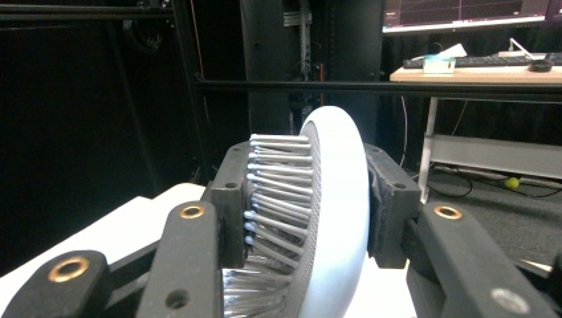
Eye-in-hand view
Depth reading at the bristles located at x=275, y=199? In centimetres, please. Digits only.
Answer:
9.0
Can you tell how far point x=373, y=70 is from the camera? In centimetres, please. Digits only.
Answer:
139.0
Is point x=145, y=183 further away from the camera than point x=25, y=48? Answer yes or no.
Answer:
Yes
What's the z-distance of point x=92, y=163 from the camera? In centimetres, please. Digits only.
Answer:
112.4
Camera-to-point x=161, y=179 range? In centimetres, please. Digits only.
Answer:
143.4
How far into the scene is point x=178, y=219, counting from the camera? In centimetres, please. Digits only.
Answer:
6.9
